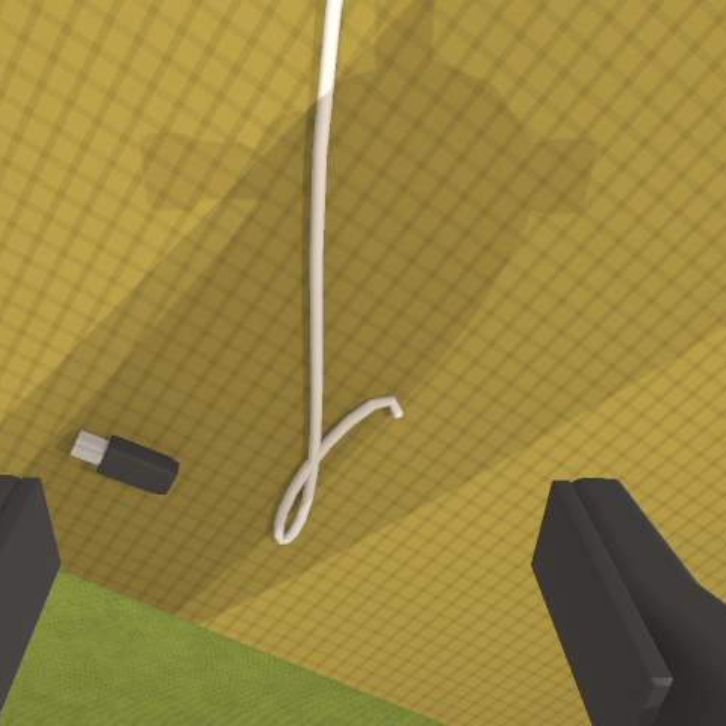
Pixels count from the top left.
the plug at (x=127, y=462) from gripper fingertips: 0.257 m
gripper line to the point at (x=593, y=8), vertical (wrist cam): up: 0.054 m
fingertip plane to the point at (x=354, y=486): 0.209 m
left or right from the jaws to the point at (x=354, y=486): right
